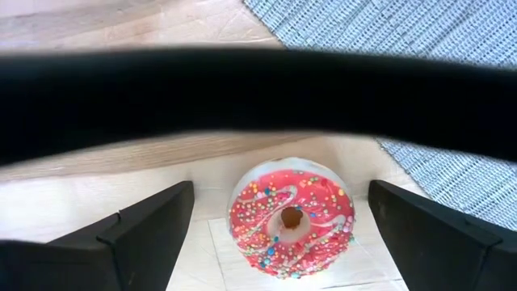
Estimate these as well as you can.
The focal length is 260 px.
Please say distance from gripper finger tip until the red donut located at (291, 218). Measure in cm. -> Estimated at 1.1 centimeters.
